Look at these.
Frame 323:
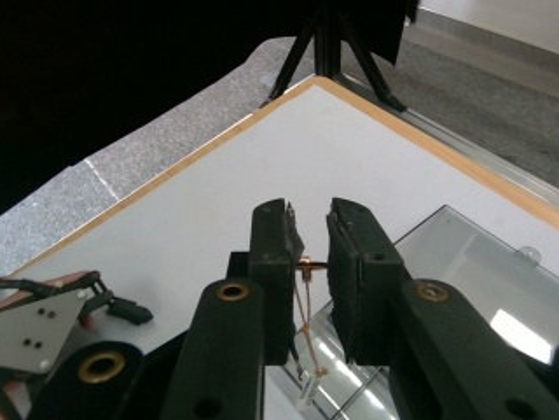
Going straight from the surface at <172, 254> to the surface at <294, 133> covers 22 centimeters.
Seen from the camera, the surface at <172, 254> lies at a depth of 42 centimeters.
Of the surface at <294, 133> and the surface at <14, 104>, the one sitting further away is the surface at <14, 104>.
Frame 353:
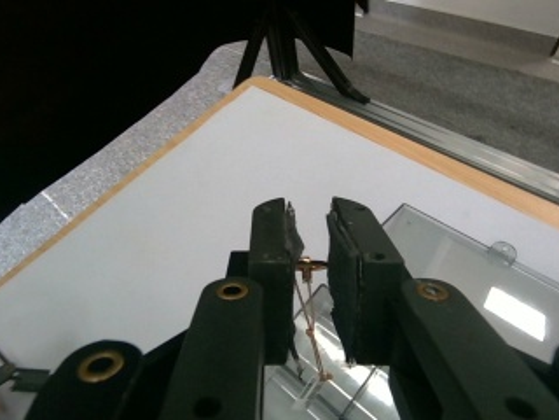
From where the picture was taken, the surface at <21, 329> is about 35 centimeters away.
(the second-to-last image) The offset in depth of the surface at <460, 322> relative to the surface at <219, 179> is -41 centimeters.
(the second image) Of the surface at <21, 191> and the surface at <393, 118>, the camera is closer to the surface at <21, 191>.
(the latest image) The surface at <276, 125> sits 46 centimeters from the camera.
